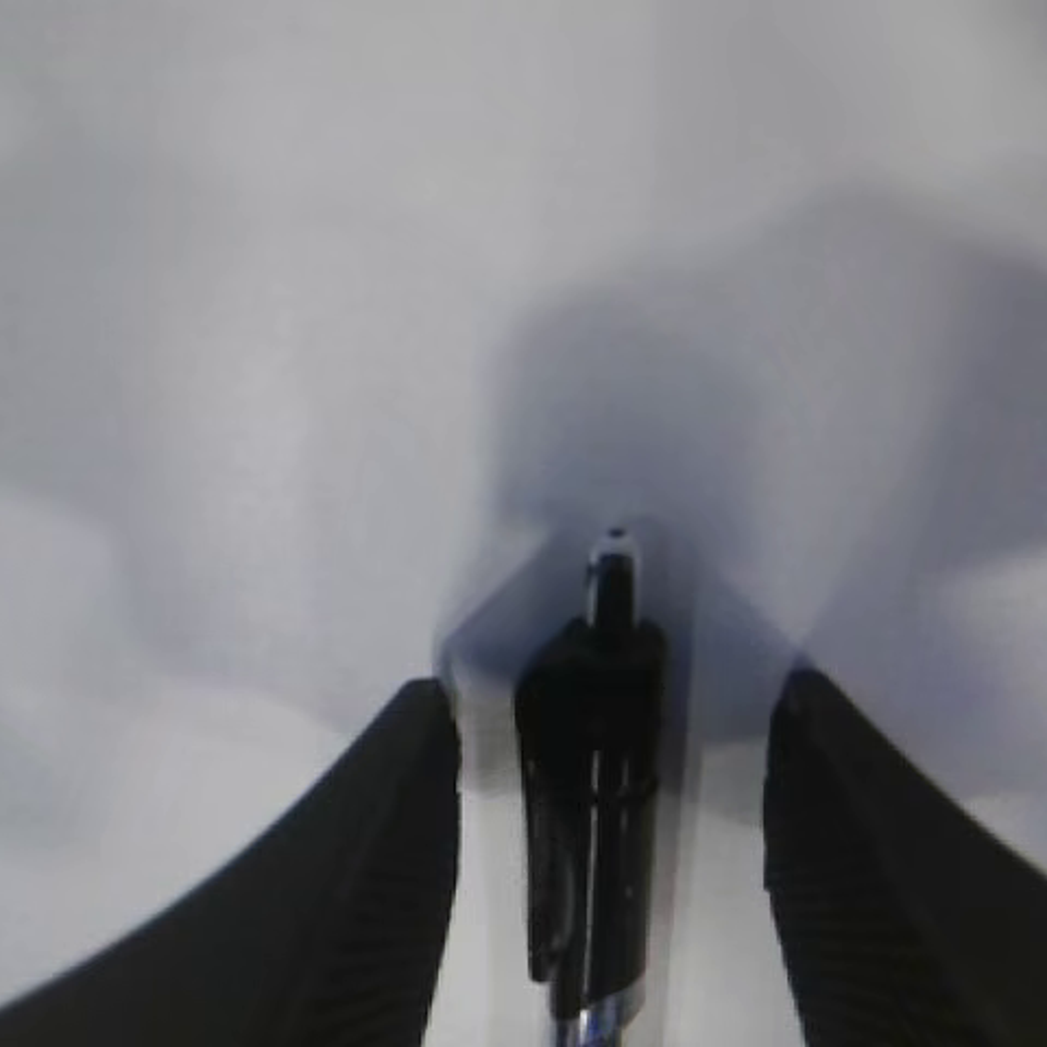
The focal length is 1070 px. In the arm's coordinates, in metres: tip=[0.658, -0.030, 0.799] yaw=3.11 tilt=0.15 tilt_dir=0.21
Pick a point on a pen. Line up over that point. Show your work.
Pen: pixel (594, 819)
Spot straight below the gripper: (603, 705)
Gap right in the image ≈ 0.000 m
Gap up in the image ≈ -0.008 m
Image right, in the arm's axes = (cos(yaw), sin(yaw)) = (cos(3.11), sin(3.11)) = (-1.000, 0.032)
Image up, in the arm's axes = (-sin(yaw), cos(yaw)) = (-0.032, -1.000)
Move = gap right · image right + gap up · image up = 0.000 · (-1.000, 0.032) + (-0.008) · (-0.032, -1.000) = (0.000, 0.008) m
Target = tip + move = (0.658, -0.030) + (0.000, 0.008) = (0.658, -0.022) m
Length of the move = √(0.000² + 0.008²) = 0.008 m
Already lined up (within 0.02 m)? 0.008 < 0.02, so yes
